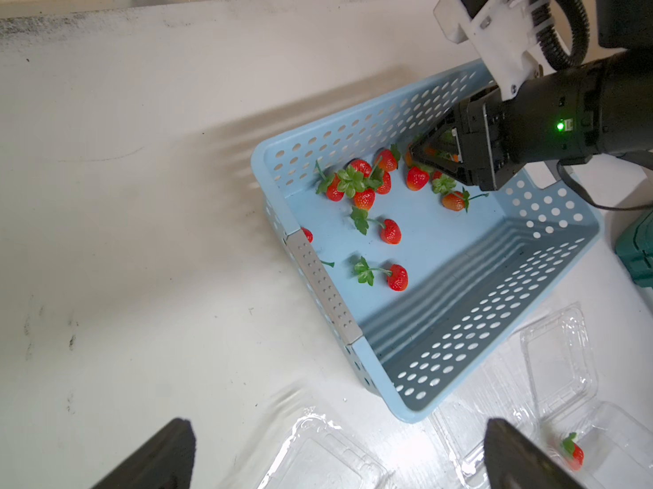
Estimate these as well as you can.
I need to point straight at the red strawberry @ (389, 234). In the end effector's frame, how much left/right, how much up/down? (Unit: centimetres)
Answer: Right by 5.1 cm / down by 2.3 cm.
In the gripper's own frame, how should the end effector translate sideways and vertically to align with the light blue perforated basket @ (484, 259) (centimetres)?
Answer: Right by 17.0 cm / down by 6.5 cm.
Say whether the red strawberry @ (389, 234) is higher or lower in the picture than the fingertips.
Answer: Higher.
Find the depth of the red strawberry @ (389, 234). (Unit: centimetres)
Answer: 30.2 cm.
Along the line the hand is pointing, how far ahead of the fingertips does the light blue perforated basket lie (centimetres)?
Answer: 25.1 cm.
